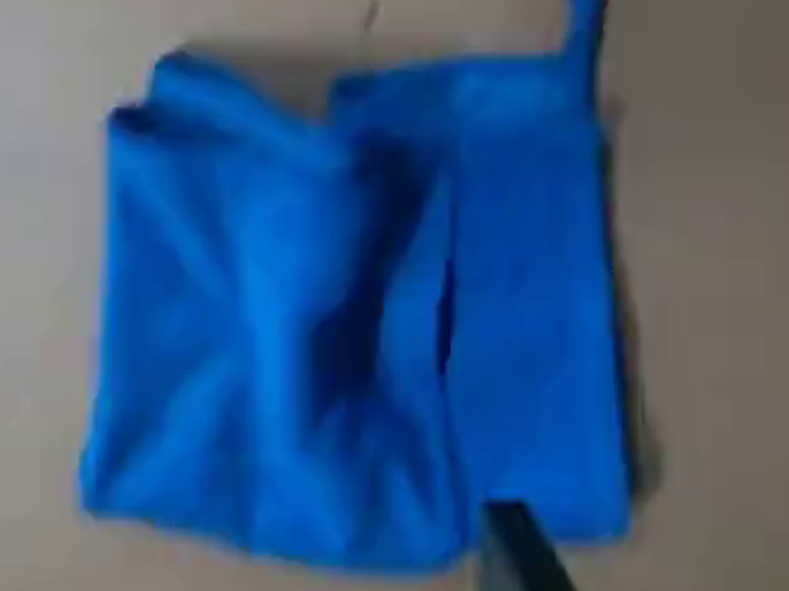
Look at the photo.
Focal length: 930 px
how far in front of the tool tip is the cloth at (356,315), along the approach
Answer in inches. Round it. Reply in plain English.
In the gripper's forward direction, the gap from the tips to the cloth at (356,315) measures 4 in.
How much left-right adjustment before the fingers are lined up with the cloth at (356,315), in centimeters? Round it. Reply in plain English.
Relative to the jaws, the side-to-side position of the cloth at (356,315) is 3 cm to the right.
